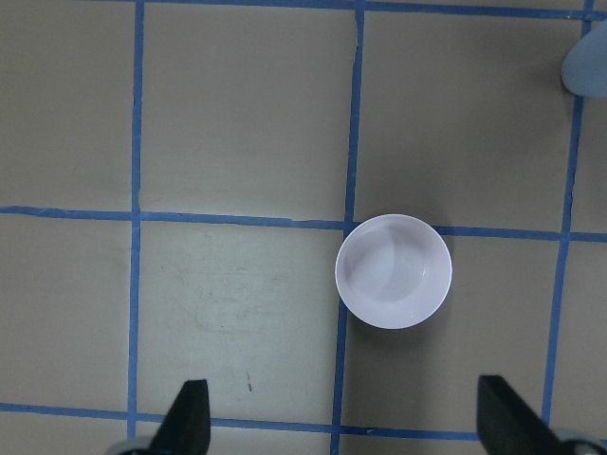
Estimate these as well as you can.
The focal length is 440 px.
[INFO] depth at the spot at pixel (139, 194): 49.9cm
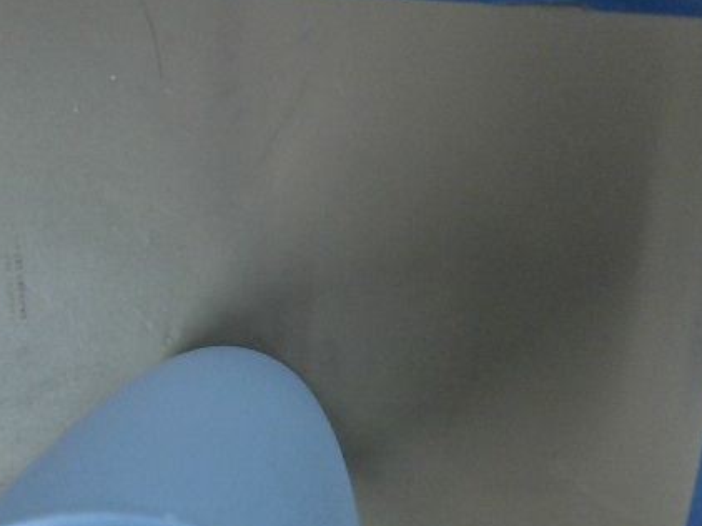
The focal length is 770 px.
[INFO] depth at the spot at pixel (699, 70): 18.8cm
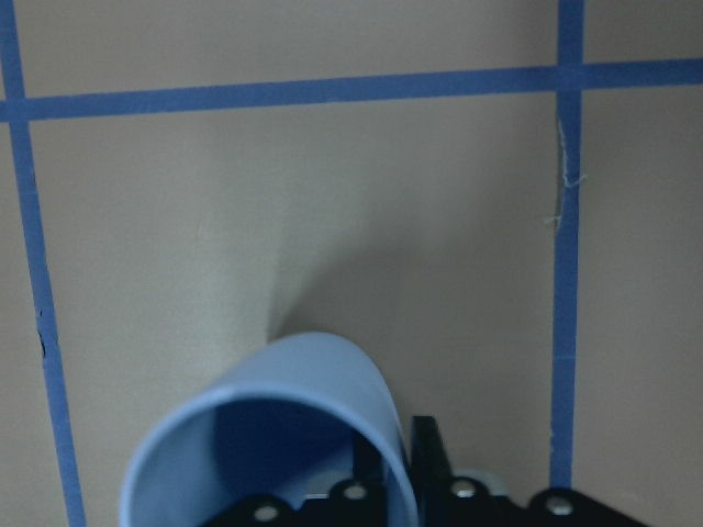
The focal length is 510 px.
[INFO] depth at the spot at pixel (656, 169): 20.8cm
